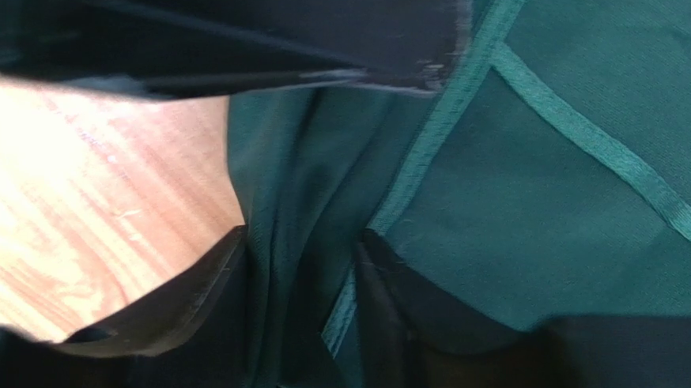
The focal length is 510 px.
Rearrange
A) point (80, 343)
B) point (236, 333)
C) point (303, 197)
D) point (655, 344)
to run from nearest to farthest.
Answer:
1. point (655, 344)
2. point (80, 343)
3. point (236, 333)
4. point (303, 197)

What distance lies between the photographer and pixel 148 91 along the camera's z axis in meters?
0.062

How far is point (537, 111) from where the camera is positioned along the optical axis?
0.161m

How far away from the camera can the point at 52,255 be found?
0.151 m

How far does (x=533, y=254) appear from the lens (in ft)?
0.553

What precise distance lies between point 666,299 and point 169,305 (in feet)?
0.535

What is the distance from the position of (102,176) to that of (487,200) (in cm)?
11.9

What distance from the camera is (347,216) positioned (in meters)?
0.157

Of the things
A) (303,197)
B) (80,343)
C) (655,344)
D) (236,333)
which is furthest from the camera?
(303,197)

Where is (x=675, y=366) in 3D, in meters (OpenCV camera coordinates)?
(0.021, 0.011, 0.034)

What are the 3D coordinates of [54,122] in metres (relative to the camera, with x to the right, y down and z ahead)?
(-0.086, -0.021, 0.144)

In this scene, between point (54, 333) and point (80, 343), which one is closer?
point (80, 343)

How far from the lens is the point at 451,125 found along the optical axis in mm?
157

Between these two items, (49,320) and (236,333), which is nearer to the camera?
(236,333)

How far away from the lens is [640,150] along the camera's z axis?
168mm

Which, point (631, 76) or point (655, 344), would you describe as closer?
point (655, 344)

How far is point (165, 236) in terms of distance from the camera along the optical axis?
6.09 inches

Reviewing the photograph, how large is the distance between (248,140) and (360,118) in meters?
0.034

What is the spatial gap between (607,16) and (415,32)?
0.100 meters

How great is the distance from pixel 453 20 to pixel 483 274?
9.7 cm

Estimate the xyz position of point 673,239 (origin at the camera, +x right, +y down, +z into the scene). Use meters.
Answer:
(0.106, 0.015, 0.174)

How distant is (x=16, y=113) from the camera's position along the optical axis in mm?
142
